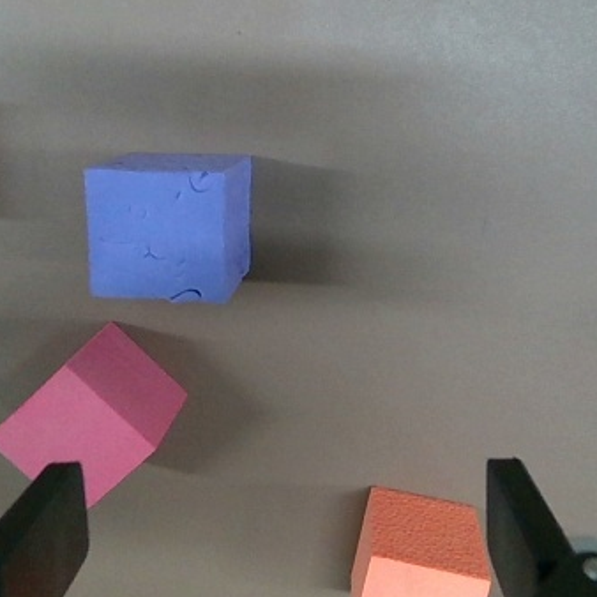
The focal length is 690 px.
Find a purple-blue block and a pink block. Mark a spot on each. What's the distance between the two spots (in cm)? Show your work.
Purple-blue block: pixel (170, 214), depth ≈ 29.7 cm
Pink block: pixel (106, 408), depth ≈ 32.0 cm
Offset across the image ≈ 9.8 cm
Depth offset = 32.0 - 29.7 = 2.3 cm
Total distance = √(offset across the image² + depth offset²) = √(9.8² + 2.3²) = 10.1 cm
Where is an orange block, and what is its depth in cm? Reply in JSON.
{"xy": [421, 571], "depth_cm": 32.8}
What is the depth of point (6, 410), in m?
0.39
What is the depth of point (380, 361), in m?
0.37
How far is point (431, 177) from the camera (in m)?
0.34
